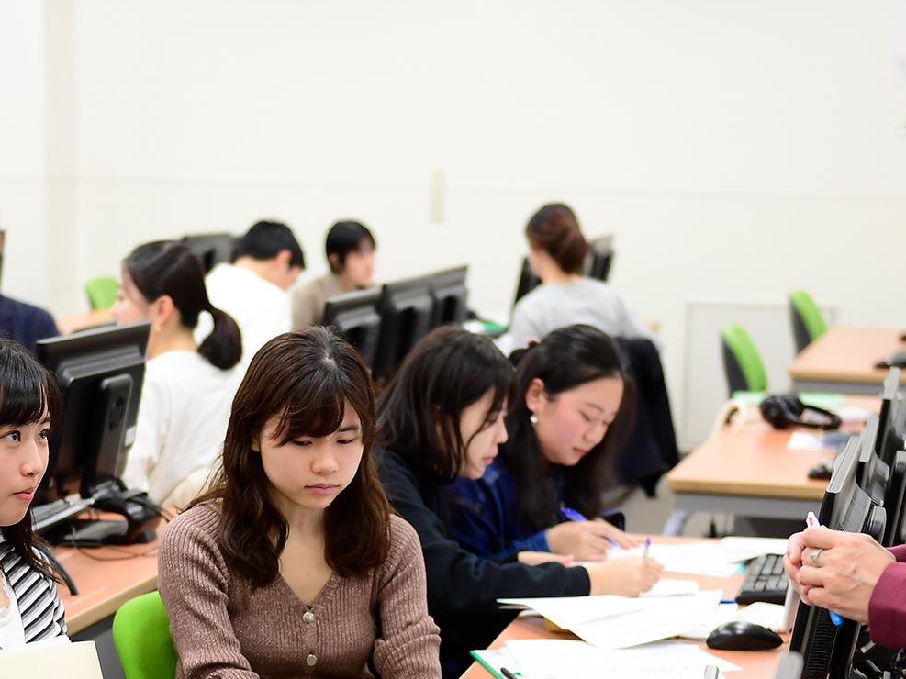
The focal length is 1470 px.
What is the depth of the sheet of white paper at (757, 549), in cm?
312.7
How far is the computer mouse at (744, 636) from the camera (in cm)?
238.5
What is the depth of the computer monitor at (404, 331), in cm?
493.8
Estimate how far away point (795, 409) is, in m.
4.484
